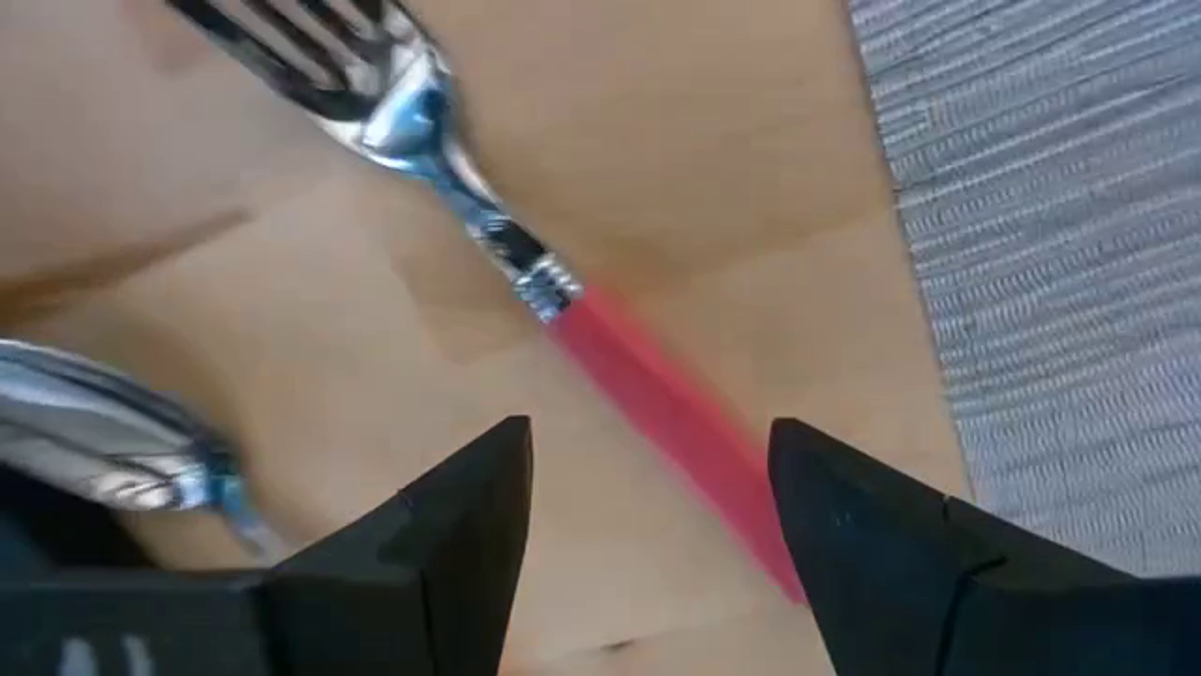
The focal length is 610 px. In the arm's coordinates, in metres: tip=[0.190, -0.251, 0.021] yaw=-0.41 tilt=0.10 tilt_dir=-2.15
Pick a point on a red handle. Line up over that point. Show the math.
Red handle: pixel (646, 406)
Spot straight below the gripper: (652, 359)
Gap right in the picture ≈ -0.001 m
Gap up in the picture ≈ -0.013 m
Picture right, in the arm's axes = (cos(yaw), sin(yaw)) = (cos(-0.41), sin(-0.41)) = (0.917, -0.399)
Picture up, in the arm's axes = (-sin(yaw), cos(yaw)) = (0.399, 0.917)
Move = gap right × picture right + gap up × picture up = -0.001 × (0.917, -0.399) + (-0.013) × (0.399, 0.917) = (-0.006, -0.012) m
New position = tip + move = (0.190, -0.251) + (-0.006, -0.012) = (0.184, -0.263) m
Distance to move = √((-0.006)² + (-0.012)²) = 0.013 m
Lined up already (within 0.02 m)? 0.013 < 0.02, so yes
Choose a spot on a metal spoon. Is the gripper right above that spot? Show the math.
Metal spoon: pixel (113, 442)
Spot straight below the gripper: (652, 359)
Gap right in the picture ≈ -0.137 m
Gap up in the picture ≈ -0.025 m
Picture right, in the arm's axes = (cos(yaw), sin(yaw)) = (cos(-0.41), sin(-0.41)) = (0.917, -0.399)
Picture up, in the arm's axes = (-sin(yaw), cos(yaw)) = (0.399, 0.917)
Move = gap right × picture right + gap up × picture up = -0.137 × (0.917, -0.399) + (-0.025) × (0.399, 0.917) = (-0.136, 0.032) m
New position = tip + move = (0.190, -0.251) + (-0.136, 0.032) = (0.054, -0.219) m
Distance to move = √((-0.136)² + 0.032²) = 0.140 m
Lined up (within 0.02 m)? 0.140 ≥ 0.02, so no
